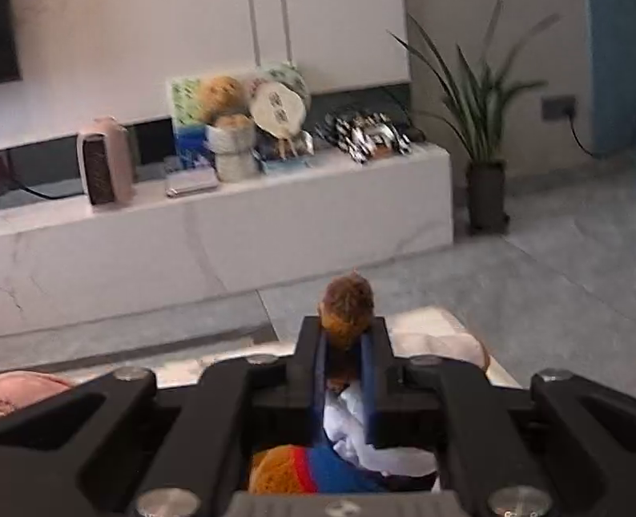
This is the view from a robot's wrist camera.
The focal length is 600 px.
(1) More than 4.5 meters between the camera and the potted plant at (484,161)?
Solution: no
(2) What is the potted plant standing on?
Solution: The grey tiled floor.
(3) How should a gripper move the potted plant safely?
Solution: Hold it firmly by the pot rather than the leaves and keep it upright.
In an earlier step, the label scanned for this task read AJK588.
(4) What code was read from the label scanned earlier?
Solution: The label scanned earlier read AJK588.
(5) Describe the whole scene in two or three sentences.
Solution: A black gripper points into a room with a grey tiled floor, above a pale surface holding soft-looking orange, white and blue items. Behind it is a long white marble-look bench with assorted items on top. A tall leafy plant in a dark pot stands near the far wall.
